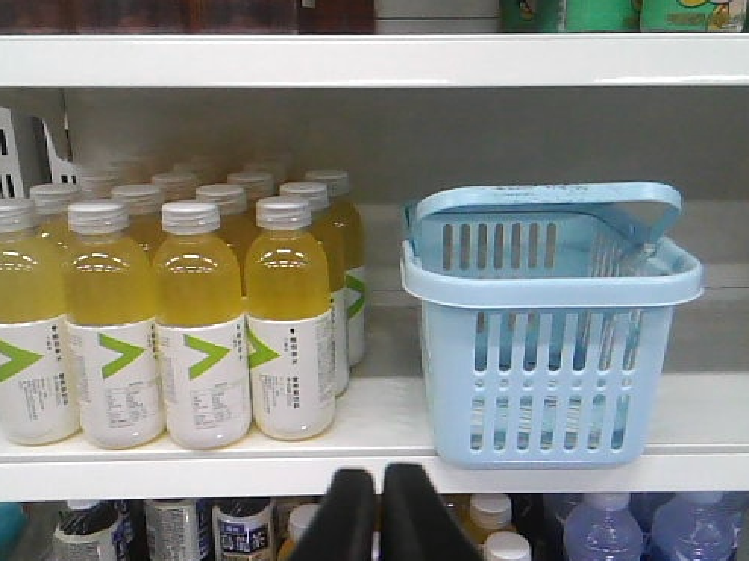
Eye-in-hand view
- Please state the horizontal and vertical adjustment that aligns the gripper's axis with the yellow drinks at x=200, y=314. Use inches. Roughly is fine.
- 5 in to the left, then 4 in down
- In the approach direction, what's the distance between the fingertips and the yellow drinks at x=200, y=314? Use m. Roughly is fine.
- Around 0.40 m
